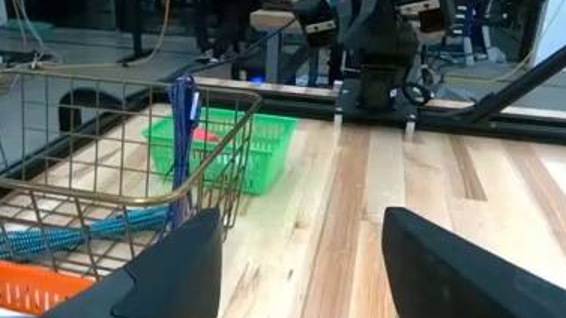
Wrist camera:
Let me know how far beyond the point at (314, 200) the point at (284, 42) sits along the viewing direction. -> 161.0 cm
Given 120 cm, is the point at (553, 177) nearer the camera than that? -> yes
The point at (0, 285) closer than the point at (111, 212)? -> yes
